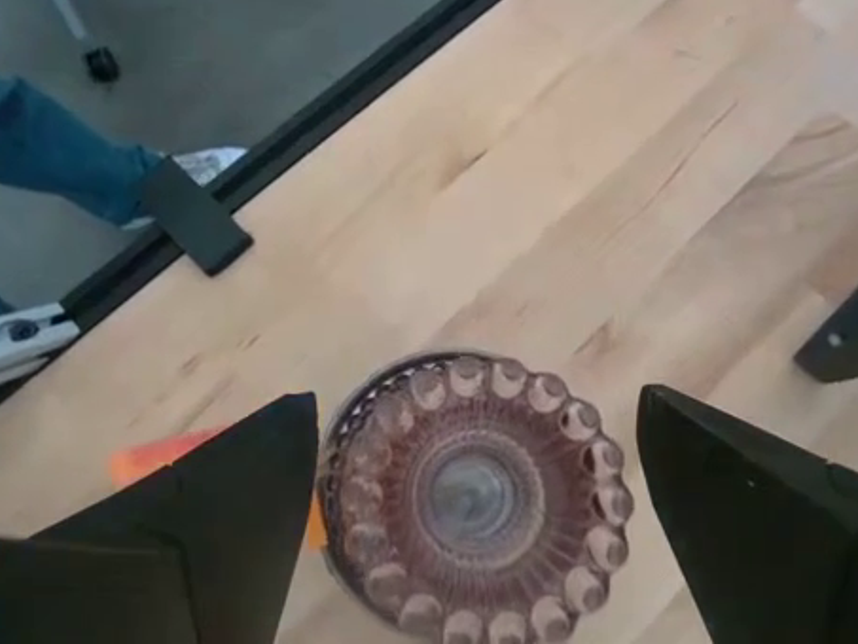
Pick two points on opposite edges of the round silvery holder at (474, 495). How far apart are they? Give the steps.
Actual span ~ 4.4 cm
Edge pixels: (319, 498), (631, 498)
Apparent span = 631 - 319 = 312 px
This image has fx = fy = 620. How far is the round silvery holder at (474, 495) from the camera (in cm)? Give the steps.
Depth = focal length * actual span / apparent span = 620 * 4.4 / 312 = 8.7 cm
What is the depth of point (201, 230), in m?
0.271
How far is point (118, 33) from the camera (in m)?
1.297
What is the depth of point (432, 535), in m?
0.085
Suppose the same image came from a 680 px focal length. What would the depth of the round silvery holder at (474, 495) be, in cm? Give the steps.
Depth = focal length * actual span / apparent span = 680 * 4.4 / 312 = 9.6 cm
